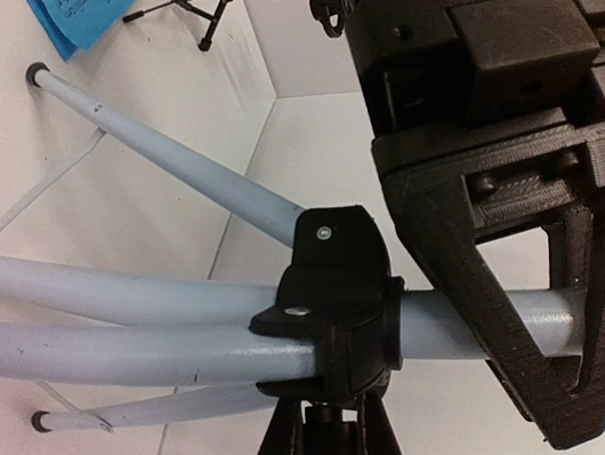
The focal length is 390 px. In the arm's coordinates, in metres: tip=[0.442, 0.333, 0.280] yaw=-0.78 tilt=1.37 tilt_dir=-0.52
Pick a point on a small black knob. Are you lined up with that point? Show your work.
Small black knob: at (331, 431)
Spot straight below the gripper: (329, 411)
Error right in the image ≈ -0.002 m
Error up in the image ≈ -0.005 m
Image right, in the arm's axes = (cos(yaw), sin(yaw)) = (cos(-0.78), sin(-0.78)) = (0.711, -0.703)
Image up, in the arm's axes = (-sin(yaw), cos(yaw)) = (0.703, 0.711)
Move = error right · image right + error up · image up = -0.002 · (0.711, -0.703) + (-0.005) · (0.703, 0.711) = (-0.005, -0.002) m
Goal = tip + move = (0.442, 0.333) + (-0.005, -0.002) = (0.437, 0.331) m
Length of the move = √((-0.005)² + (-0.002)²) = 0.005 m
Lined up (within 0.02 m)? 0.005 < 0.02, so yes
